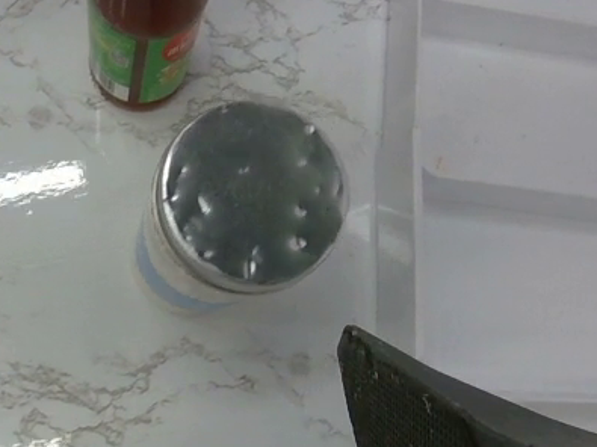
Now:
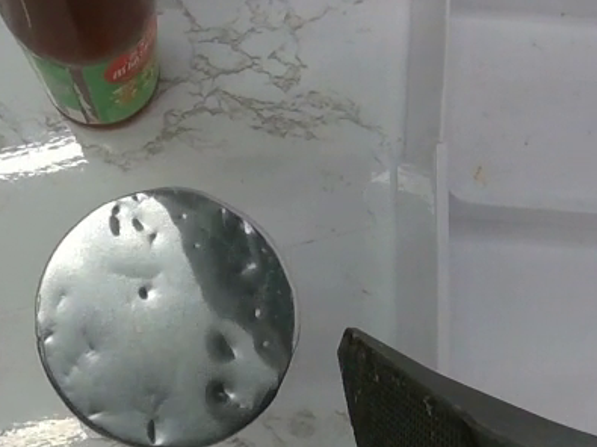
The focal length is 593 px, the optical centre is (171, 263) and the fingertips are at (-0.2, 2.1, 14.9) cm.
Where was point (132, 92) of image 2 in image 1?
[173, 73]
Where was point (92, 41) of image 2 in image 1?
[161, 19]
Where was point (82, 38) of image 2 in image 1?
[152, 16]
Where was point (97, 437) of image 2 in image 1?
[123, 372]
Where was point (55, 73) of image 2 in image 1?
[122, 45]
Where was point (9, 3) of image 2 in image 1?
out of view
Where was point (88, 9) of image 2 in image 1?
out of view
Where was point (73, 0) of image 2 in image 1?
out of view
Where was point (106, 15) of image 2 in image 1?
out of view
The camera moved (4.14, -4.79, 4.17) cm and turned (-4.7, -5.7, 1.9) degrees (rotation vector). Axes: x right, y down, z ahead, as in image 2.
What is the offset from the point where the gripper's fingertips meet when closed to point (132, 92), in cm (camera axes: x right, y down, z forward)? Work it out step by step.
In image 1: (173, 73)
Lens distortion: small
Corrected for the turn = (173, 73) rotated by (4.7, 5.7, -1.9) degrees = (226, 16)
Parallax in x = 226 - 132 = 94 px
Pixels from centre = 226 - 171 = 55 px
Depth = (focal length * move right - pixels from centre * move ahead) / parallax = (593 * 4.14 - 55 * 4.17) / 94 = (2455.02 - 229.35) / 94 = 2225.67 / 94 = 23.7 cm
Right of the camera = (x - centre x) * depth / focal length = (132 - 171) * 23.7 / 593 = -1.6 cm
Down from the camera = (y - centre y) * depth / focal length = (92 - 263) * 23.7 / 593 = -6.8 cm
From the fingertips = (right, down, depth) - fingertips = (-1.6, -6.8, 23.7) - (-0.2, 2.1, 14.9) = (-1.4, -8.9, 8.8) cm
Between the fingers? no
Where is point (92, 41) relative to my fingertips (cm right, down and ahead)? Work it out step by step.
In image 1: (161, 19)
Lens distortion: small
Corrected for the turn = (161, 19) rotated by (4.7, 5.7, -1.9) degrees = (212, -41)
Parallax in x = 212 - 92 = 120 px
Pixels from centre = 212 - 171 = 41 px
Depth = (focal length * move right - pixels from centre * move ahead) / parallax = (593 * 4.14 - 41 * 4.17) / 120 = (2455.02 - 170.97) / 120 = 2284.05 / 120 = 19.0 cm
Right of the camera = (x - centre x) * depth / focal length = (92 - 171) * 19.0 / 593 = -2.5 cm
Down from the camera = (y - centre y) * depth / focal length = (41 - 263) * 19.0 / 593 = -7.1 cm
From the fingertips = (right, down, depth) - fingertips = (-2.5, -7.1, 19.0) - (-0.2, 2.1, 14.9) = (-2.3, -9.2, 4.1) cm
Between the fingers? no
